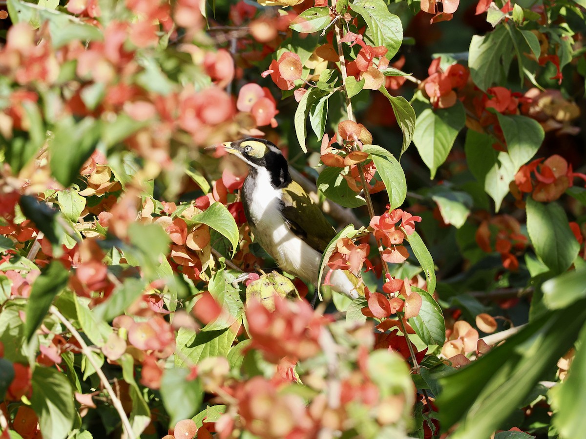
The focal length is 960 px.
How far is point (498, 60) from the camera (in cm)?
89.5
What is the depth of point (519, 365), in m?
0.54
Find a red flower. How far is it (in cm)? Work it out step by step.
Pixel: (284, 70)
Endpoints: (273, 82), (298, 55)
Size in the image = sqrt((298 - 273)**2 + (82 - 55)**2) = 37 px
True size ~ 2.9 cm
Depth = focal length * true size / size in the image = 960 * 2.9 / 37 = 75.2 cm
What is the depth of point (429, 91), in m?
0.90
